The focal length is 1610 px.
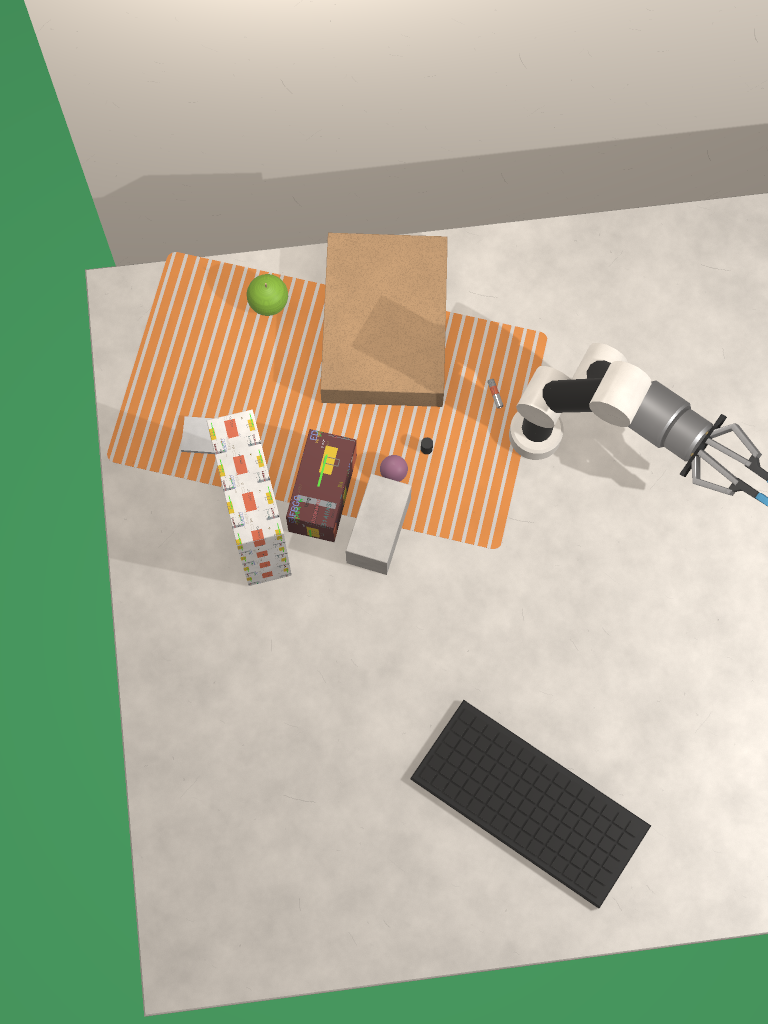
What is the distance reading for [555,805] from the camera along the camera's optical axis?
84.93 inches

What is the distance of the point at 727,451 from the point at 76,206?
5.768ft

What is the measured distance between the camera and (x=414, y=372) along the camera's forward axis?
7.556ft

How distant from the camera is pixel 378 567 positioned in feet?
7.36

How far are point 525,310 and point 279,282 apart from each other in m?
0.37

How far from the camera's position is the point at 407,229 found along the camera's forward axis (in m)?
2.96

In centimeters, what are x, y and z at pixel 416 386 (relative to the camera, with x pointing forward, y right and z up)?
(229.7, 4.6, 17.9)

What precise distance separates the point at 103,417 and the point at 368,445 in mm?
386

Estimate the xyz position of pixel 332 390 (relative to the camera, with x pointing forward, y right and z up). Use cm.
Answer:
(229.7, -7.3, 17.3)

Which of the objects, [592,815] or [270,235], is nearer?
[592,815]

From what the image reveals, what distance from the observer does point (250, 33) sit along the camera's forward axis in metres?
2.32

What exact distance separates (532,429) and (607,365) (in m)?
0.17

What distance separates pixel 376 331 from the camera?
2322 millimetres

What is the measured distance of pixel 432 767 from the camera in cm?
217.4

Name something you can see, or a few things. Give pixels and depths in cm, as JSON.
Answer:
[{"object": "tile", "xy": [196, 436], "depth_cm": 232.1}]

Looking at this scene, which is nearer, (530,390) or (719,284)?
(530,390)

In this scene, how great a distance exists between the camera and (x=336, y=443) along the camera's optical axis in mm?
2251

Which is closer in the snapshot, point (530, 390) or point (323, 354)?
point (530, 390)
